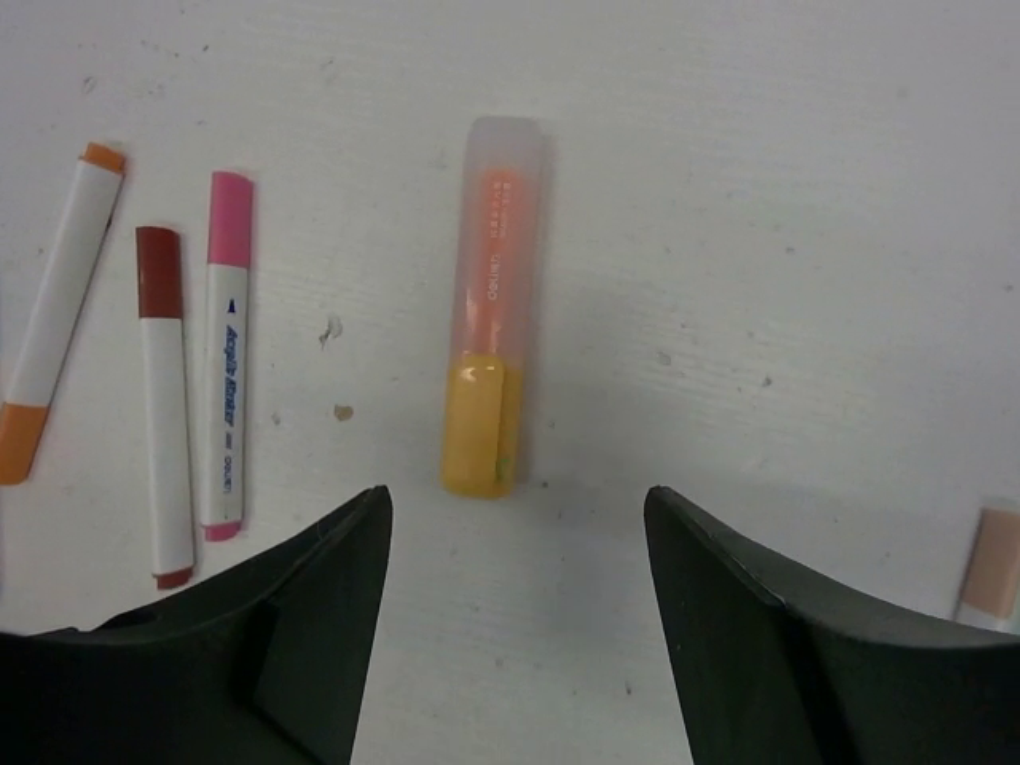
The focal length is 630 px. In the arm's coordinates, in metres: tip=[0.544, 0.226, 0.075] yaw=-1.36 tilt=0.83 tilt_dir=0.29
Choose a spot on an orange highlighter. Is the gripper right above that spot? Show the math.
Orange highlighter: at (504, 144)
Going straight down, the gripper lands at: (534, 439)
Offset right in the image: about -0.009 m
Offset up in the image: about 0.093 m
Image right, in the arm's axes = (cos(yaw), sin(yaw)) = (cos(-1.36), sin(-1.36)) = (0.209, -0.978)
Image up, in the arm's axes = (-sin(yaw), cos(yaw)) = (0.978, 0.209)
Move = offset right * image right + offset up * image up = -0.009 * (0.209, -0.978) + 0.093 * (0.978, 0.209) = (0.089, 0.028) m
New position = tip + move = (0.544, 0.226) + (0.089, 0.028) = (0.633, 0.254) m
Distance to move = sqrt(0.089^2 + 0.028^2) = 0.093 m
Lined up (within 0.02 m)? 0.093 >= 0.02, so no
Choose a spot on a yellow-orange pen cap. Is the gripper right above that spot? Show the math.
Yellow-orange pen cap: at (23, 423)
Going straight down, the gripper lands at: (534, 439)
Offset right in the image: about -0.177 m
Offset up in the image: about 0.004 m
Image right, in the arm's axes = (cos(yaw), sin(yaw)) = (cos(-1.36), sin(-1.36)) = (0.209, -0.978)
Image up, in the arm's axes = (-sin(yaw), cos(yaw)) = (0.978, 0.209)
Move = offset right * image right + offset up * image up = -0.177 * (0.209, -0.978) + 0.004 * (0.978, 0.209) = (-0.033, 0.174) m
New position = tip + move = (0.544, 0.226) + (-0.033, 0.174) = (0.511, 0.400) m
Distance to move = sqrt((-0.033)^2 + 0.174^2) = 0.177 m
Lined up (within 0.02 m)? 0.177 >= 0.02, so no
